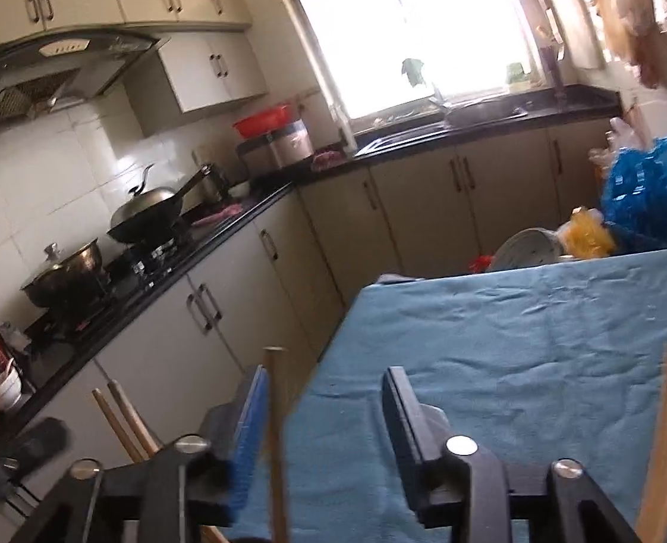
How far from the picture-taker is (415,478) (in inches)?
2.75

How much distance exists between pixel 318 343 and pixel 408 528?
4.584ft

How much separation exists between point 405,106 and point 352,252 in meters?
0.88

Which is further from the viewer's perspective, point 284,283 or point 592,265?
point 284,283

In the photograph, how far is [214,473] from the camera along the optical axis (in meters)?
0.07

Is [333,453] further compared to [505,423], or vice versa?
[333,453]

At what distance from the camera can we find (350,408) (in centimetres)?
37.4

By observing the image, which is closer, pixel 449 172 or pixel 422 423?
pixel 422 423

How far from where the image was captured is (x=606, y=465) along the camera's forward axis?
0.20 metres

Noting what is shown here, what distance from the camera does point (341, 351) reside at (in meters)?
0.47

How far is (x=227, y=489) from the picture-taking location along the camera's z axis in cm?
6.3

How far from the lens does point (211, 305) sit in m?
1.08

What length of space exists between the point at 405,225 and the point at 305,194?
45.8cm

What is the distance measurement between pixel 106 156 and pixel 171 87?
0.41 m

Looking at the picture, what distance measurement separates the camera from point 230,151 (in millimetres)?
2002

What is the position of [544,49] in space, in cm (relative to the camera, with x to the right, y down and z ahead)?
(99.4, -104.1, 126.2)

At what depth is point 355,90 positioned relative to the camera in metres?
1.89

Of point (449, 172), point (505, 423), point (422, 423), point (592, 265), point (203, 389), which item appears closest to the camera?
point (422, 423)

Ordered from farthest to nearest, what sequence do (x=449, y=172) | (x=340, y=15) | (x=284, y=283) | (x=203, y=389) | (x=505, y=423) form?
(x=340, y=15), (x=284, y=283), (x=449, y=172), (x=203, y=389), (x=505, y=423)

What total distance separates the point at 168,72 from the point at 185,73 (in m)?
0.11

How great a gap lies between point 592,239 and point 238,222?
3.549 feet

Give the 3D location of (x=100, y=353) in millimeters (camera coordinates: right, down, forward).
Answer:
(-557, 193, 729)

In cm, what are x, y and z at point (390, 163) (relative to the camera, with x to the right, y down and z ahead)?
(22.9, -42.8, 139.6)
